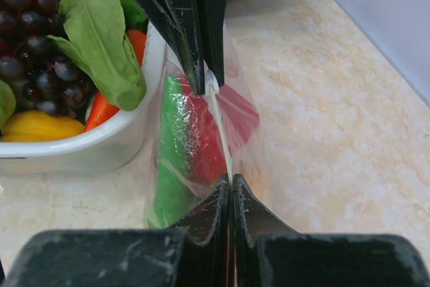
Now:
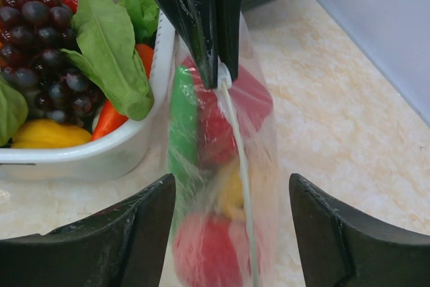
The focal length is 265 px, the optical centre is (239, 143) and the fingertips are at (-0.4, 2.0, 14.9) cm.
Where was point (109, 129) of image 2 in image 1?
[101, 120]
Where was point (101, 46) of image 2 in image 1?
[89, 31]
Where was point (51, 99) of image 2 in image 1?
[39, 89]
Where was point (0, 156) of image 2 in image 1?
out of view
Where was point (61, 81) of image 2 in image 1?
[49, 70]
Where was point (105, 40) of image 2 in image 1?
[93, 25]
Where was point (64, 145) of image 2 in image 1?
[56, 138]
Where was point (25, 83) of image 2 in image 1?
[9, 72]
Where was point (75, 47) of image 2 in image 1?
[62, 34]
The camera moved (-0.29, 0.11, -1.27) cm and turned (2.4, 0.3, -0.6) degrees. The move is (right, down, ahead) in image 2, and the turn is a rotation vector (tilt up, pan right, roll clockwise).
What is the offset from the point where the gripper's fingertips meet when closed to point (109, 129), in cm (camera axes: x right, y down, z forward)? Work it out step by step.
Same point in image 1: (101, 120)
Lens distortion: small
Corrected for the turn = (101, 120) rotated by (-2.4, -0.3, 0.6) degrees = (100, 130)
Parallax in x = 100 − 109 = -9 px, too small to triangulate
Depth ≈ 30.7 cm
Right of the camera ≈ -15.2 cm
Down from the camera ≈ -1.7 cm
Offset = (right, down, depth) − fingertips = (-15.2, -1.7, 30.7) − (-0.4, 2.0, 14.9) = (-14.8, -3.7, 15.8) cm
Between the fingers? no
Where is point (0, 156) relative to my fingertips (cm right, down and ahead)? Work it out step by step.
Same point in image 1: out of view, so can't triangulate
Depth ≈ 21.5 cm
Right of the camera ≈ -19.8 cm
Down from the camera ≈ 1.1 cm
Offset = (right, down, depth) − fingertips = (-19.8, 1.1, 21.5) − (-0.4, 2.0, 14.9) = (-19.4, -0.9, 6.6) cm
Between the fingers? no
